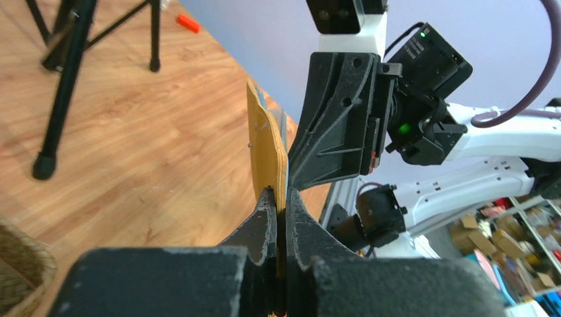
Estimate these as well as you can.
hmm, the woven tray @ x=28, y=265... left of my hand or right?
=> Pretty sure it's left.
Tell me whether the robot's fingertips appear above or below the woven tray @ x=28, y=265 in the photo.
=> The robot's fingertips appear above the woven tray @ x=28, y=265 in the photo.
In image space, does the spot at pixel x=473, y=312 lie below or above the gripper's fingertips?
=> In the shot, the spot at pixel x=473, y=312 is below the gripper's fingertips.
